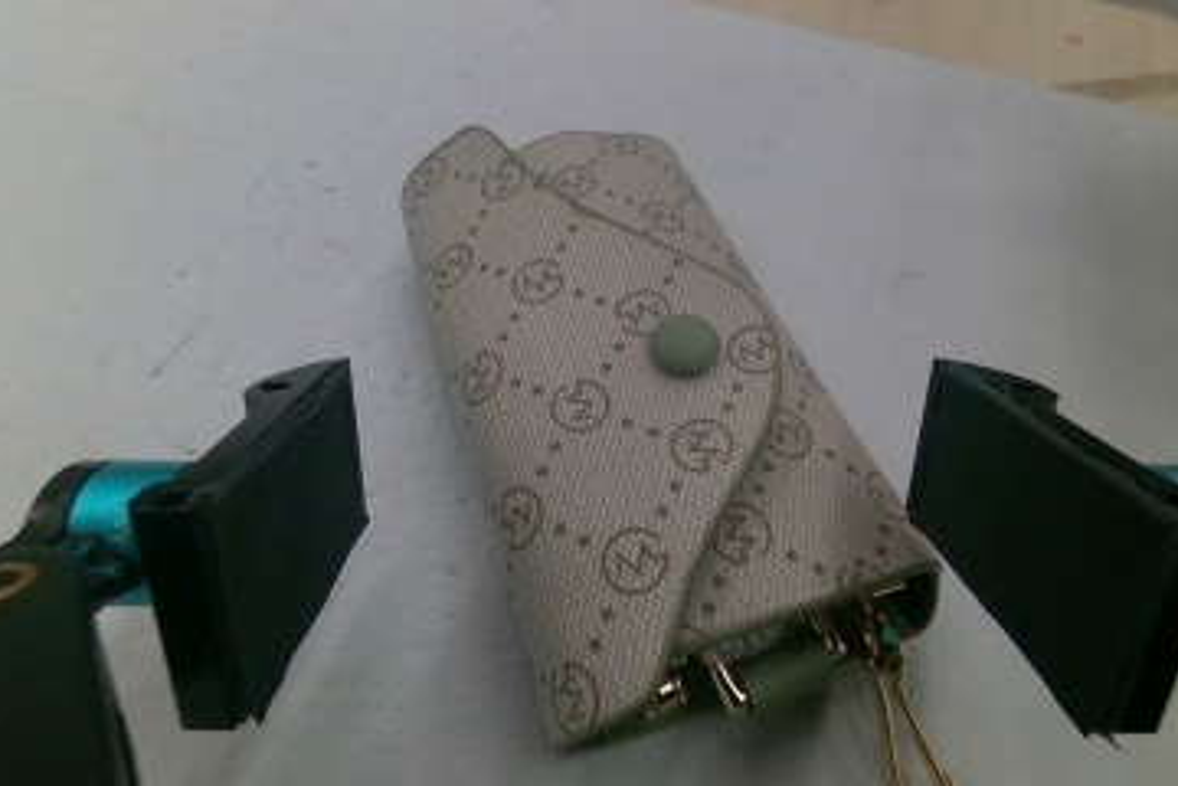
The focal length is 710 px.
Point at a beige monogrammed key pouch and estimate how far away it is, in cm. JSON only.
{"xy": [714, 545], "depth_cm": 9.2}
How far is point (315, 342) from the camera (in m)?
0.141
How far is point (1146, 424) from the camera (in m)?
0.143
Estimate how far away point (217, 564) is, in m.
0.066
